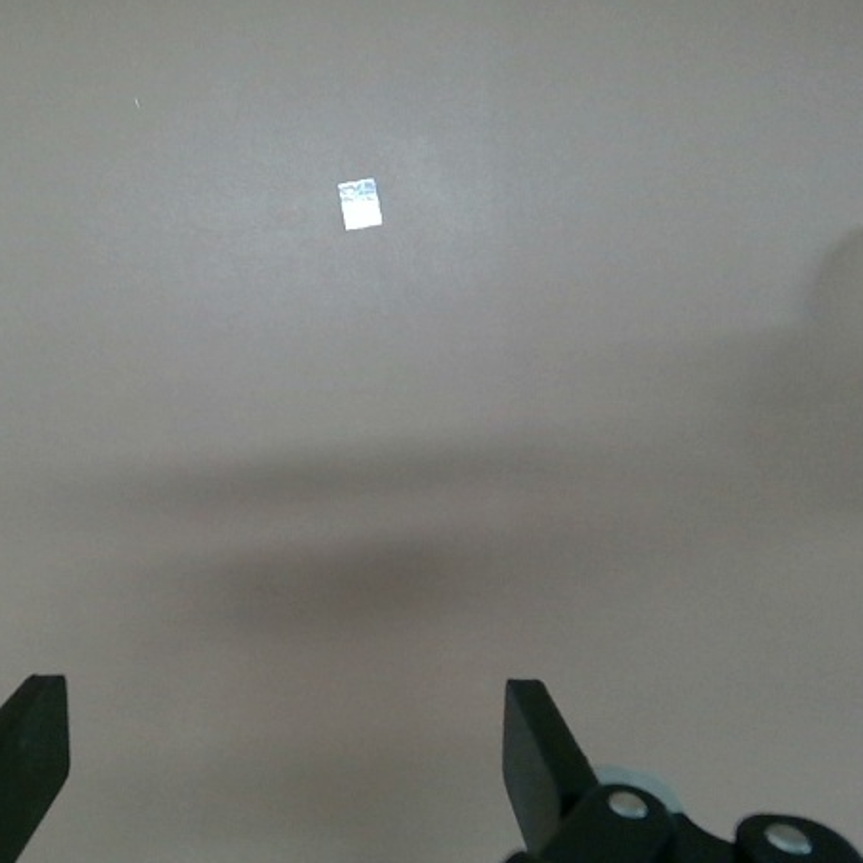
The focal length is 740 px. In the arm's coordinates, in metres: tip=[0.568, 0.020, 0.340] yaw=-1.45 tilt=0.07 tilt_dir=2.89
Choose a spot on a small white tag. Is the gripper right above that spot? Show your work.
Small white tag: pixel (357, 195)
Spot straight below the gripper: (334, 426)
Error right in the image ≈ 0.019 m
Error up in the image ≈ 0.154 m
Image right, in the arm's axes = (cos(yaw), sin(yaw)) = (cos(-1.45), sin(-1.45)) = (0.121, -0.993)
Image up, in the arm's axes = (-sin(yaw), cos(yaw)) = (0.993, 0.121)
Move = error right × image right + error up × image up = 0.019 × (0.121, -0.993) + 0.154 × (0.993, 0.121) = (0.155, 0.000) m
Target = tip + move = (0.568, 0.020) + (0.155, 0.000) = (0.723, 0.020) m
Length of the move = √(0.155² + 0.000²) = 0.155 m
Lined up (within 0.02 m)? 0.155 ≥ 0.02, so no
